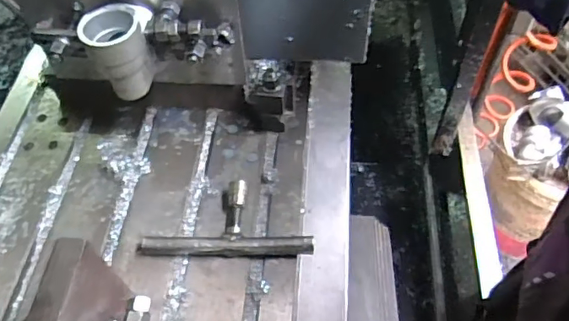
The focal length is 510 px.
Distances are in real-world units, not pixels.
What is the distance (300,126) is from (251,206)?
6.52 inches

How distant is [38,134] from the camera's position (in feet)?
2.781

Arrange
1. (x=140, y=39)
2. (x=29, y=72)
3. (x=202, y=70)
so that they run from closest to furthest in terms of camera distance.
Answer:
(x=140, y=39) < (x=202, y=70) < (x=29, y=72)

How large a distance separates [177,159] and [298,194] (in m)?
0.203

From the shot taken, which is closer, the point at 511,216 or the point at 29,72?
the point at 29,72

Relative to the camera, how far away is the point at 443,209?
1084 millimetres

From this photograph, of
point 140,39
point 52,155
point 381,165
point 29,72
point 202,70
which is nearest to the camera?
point 140,39

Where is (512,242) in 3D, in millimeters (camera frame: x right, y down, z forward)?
(610, 219, 1376)

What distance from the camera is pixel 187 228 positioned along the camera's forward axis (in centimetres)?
74.9

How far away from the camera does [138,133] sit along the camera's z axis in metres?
0.853

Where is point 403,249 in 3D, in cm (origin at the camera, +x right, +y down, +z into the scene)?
(27.0, 20.3, 116.7)

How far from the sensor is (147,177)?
0.795 meters

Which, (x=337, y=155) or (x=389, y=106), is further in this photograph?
(x=389, y=106)

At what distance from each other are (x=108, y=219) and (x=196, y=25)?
32.4cm

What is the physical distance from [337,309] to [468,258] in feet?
1.233

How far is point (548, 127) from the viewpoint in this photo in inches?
45.82

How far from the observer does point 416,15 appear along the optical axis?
4.218 feet

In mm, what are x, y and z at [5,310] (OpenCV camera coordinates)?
(-377, 202, 693)

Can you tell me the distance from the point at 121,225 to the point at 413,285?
0.652m

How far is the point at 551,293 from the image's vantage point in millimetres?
382

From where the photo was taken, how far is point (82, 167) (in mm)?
812

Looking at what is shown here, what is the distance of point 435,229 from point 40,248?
74.1cm
